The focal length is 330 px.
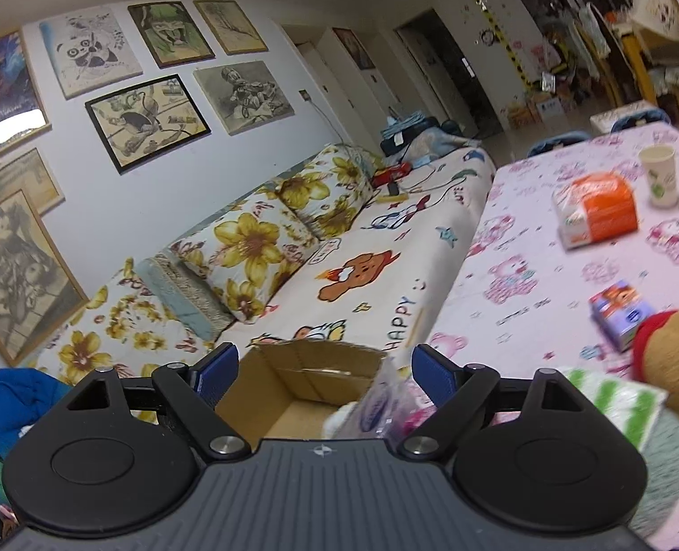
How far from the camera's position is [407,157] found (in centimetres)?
170.0

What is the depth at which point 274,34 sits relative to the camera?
1.763m

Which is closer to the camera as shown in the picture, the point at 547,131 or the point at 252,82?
the point at 252,82

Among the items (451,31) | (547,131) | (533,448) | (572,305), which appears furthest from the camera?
(451,31)

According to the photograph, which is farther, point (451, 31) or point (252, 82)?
point (451, 31)

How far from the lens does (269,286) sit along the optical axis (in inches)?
42.51

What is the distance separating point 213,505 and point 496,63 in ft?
12.648

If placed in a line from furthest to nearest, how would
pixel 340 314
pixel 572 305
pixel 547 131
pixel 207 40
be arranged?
pixel 547 131, pixel 207 40, pixel 340 314, pixel 572 305

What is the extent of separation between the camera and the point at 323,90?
6.490 feet

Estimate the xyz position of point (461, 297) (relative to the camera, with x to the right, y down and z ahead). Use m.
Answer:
(0.152, 0.028, 0.394)

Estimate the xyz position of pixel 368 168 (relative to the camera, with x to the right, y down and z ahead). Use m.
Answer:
(0.153, -0.564, 1.690)

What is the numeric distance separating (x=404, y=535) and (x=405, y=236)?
3.089 ft

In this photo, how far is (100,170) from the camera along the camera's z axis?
981 mm

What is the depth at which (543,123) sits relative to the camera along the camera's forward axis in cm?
254.4

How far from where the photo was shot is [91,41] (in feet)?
2.972

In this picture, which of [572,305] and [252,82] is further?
[252,82]

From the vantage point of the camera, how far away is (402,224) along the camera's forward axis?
104.9 cm

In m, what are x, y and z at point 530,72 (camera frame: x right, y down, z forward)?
(1.982, -2.065, 2.497)

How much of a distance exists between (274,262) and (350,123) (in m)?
1.604

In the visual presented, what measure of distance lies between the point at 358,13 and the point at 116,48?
2.633 meters

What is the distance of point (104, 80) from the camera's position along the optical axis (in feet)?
3.217

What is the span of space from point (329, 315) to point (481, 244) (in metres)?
0.398

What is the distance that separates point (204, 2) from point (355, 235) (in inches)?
70.53
